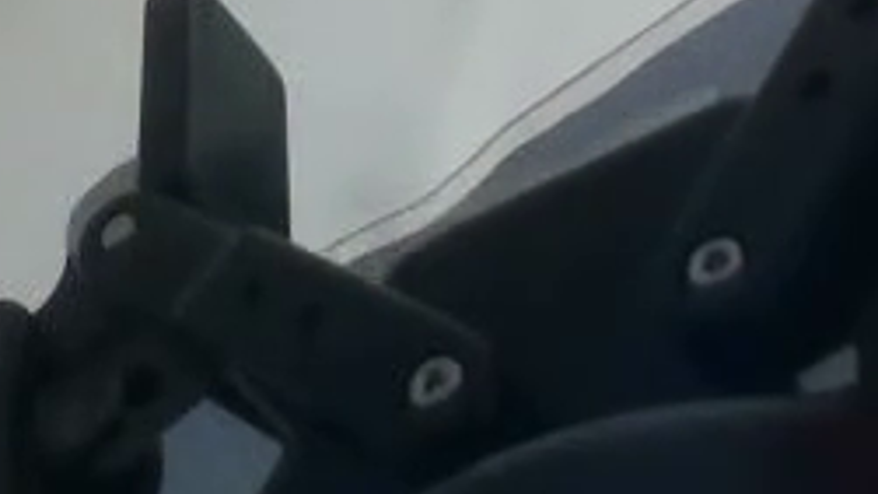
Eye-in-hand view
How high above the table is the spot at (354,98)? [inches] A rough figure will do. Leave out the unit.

0

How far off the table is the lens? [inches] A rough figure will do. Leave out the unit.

9

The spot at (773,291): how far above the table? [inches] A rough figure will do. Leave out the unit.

7

